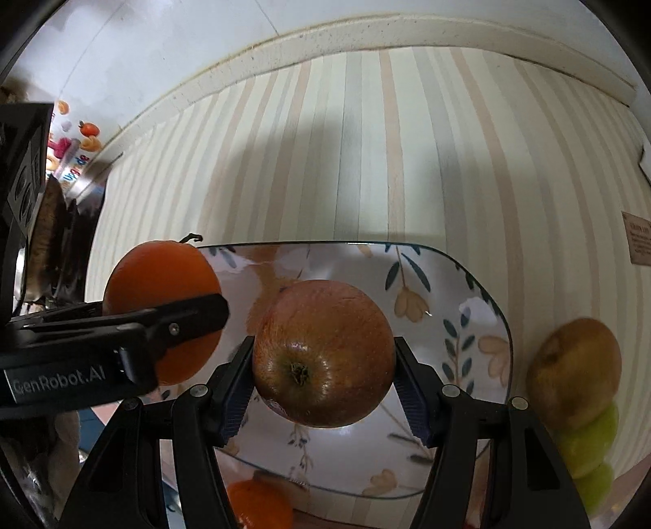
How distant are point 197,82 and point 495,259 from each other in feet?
1.35

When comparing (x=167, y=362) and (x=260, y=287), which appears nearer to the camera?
(x=167, y=362)

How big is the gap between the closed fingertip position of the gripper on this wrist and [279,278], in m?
0.06

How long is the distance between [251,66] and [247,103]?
0.07 meters

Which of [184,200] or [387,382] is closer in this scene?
[387,382]

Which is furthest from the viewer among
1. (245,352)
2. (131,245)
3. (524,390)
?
(131,245)

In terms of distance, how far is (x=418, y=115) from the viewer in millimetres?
168

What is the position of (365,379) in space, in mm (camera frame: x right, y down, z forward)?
(14, 34, 78)

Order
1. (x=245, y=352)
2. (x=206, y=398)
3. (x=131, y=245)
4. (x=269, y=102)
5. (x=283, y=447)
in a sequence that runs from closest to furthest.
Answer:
(x=206, y=398)
(x=245, y=352)
(x=283, y=447)
(x=269, y=102)
(x=131, y=245)

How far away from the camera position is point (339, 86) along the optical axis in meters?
0.20

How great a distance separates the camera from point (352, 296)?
0.09 metres

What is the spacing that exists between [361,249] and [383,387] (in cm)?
7.8

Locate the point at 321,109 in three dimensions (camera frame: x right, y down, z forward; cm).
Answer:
(-0.2, -15.7, 20.1)

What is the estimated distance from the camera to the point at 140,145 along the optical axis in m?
0.33

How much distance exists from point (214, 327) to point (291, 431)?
0.10 metres

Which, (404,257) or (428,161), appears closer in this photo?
(404,257)

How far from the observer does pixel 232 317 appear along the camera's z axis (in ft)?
0.60

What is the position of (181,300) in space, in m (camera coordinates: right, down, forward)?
(-0.066, 0.011, 0.103)

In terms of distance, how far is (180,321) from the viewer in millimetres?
96

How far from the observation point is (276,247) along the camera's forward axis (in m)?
0.16

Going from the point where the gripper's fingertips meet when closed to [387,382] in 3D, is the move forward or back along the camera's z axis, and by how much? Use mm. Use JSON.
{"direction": "back", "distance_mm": 43}

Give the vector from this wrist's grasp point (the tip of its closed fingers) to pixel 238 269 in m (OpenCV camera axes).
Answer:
(-0.063, -0.041, 0.048)

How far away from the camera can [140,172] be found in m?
0.30

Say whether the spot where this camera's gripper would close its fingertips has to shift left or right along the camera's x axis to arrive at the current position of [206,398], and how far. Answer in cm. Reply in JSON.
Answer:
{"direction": "left", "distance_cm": 3.8}

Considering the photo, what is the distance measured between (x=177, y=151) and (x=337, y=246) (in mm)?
286

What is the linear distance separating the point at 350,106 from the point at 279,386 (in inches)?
8.90

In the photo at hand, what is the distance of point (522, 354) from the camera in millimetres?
119
